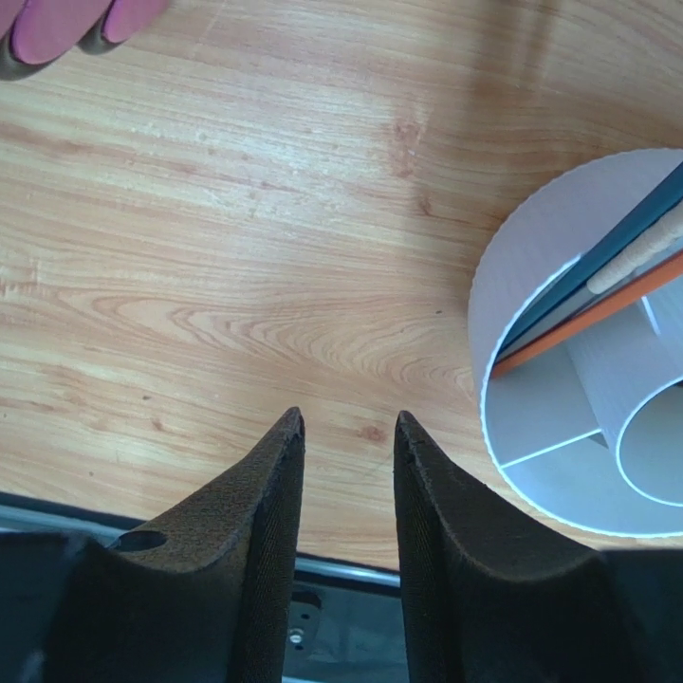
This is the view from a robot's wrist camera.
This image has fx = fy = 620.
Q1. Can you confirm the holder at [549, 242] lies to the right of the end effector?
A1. yes

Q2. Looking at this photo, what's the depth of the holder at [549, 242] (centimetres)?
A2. It's 21.9 centimetres away.

